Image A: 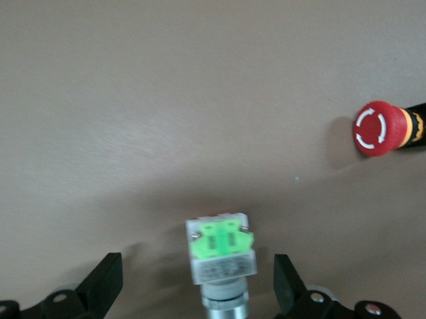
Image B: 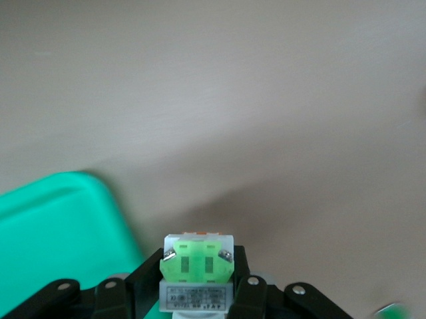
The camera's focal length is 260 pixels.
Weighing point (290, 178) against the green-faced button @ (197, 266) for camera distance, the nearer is the green-faced button @ (197, 266).
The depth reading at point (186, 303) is 0.132 m.
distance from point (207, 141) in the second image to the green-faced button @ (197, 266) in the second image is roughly 0.164 m
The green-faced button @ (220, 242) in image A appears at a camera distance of 0.160 m.
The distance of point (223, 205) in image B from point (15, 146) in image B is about 0.231 m.
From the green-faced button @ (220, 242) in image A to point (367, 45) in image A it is 0.191 m.
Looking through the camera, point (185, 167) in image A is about 0.180 m away.
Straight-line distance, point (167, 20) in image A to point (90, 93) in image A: 0.075 m.
